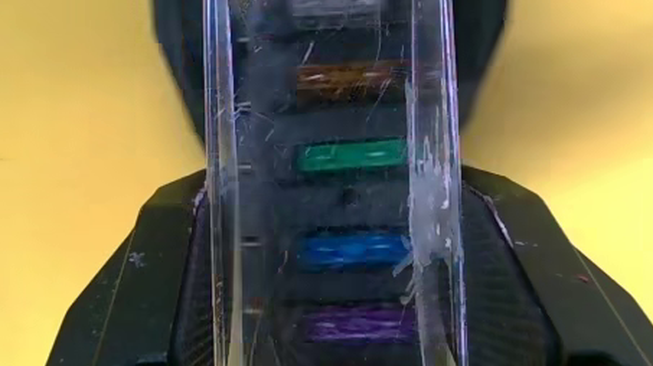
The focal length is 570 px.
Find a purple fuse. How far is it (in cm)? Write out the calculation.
Position in the image: (333, 323)
Edges: (304, 326), (414, 322)
Size in the image = sqrt((414 - 304)**2 + (326 - 322)**2) = 110 px
Real size ~ 1.8 cm
Distance = focal length * real size / size in the image = 570 * 1.8 / 110 = 9.3 cm
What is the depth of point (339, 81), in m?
0.097
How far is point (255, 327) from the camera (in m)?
0.096
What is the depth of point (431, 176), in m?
0.091
